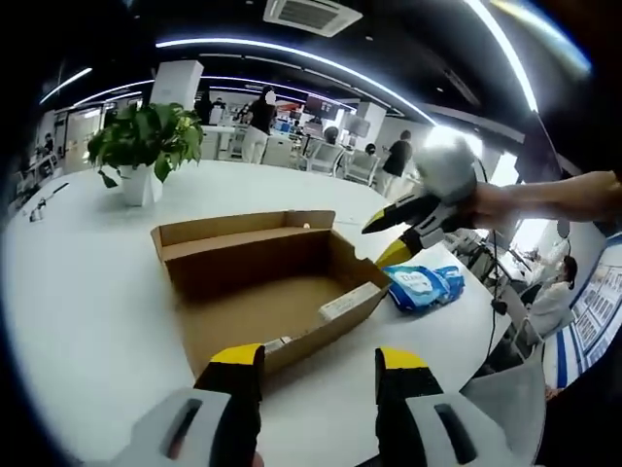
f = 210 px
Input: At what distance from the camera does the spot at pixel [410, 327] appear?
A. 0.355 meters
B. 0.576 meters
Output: A
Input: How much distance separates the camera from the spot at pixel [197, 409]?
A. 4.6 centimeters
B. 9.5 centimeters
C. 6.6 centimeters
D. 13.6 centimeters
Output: A
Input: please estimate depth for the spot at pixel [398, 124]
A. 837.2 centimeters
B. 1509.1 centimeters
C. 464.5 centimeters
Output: C
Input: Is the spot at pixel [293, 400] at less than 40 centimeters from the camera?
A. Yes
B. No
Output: A
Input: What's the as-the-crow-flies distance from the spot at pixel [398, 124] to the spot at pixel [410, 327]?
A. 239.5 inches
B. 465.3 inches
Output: A
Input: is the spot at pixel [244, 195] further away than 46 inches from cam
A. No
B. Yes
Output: A
